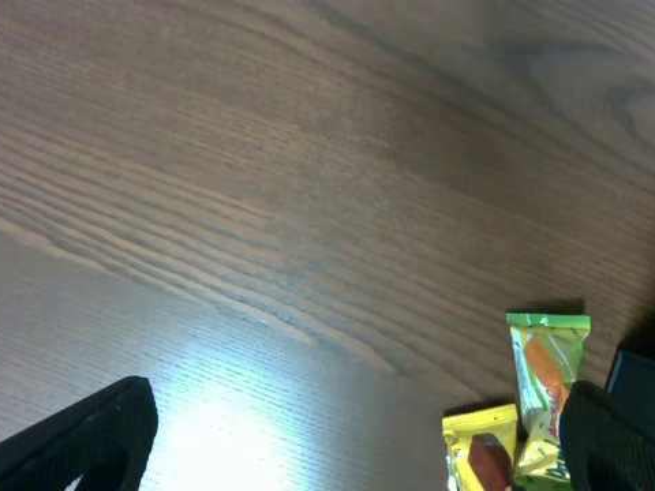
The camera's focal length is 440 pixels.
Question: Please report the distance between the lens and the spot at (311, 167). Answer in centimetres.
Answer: I'd estimate 32.5 centimetres.

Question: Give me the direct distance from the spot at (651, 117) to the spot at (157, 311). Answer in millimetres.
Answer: It comes to 398 millimetres.

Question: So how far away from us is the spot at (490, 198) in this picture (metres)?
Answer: That's 0.324 metres.

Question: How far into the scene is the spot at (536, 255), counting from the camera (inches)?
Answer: Somewhere near 12.7 inches.

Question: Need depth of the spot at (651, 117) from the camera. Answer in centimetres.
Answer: 32.3 centimetres or so.

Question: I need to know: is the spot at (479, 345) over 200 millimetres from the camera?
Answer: yes

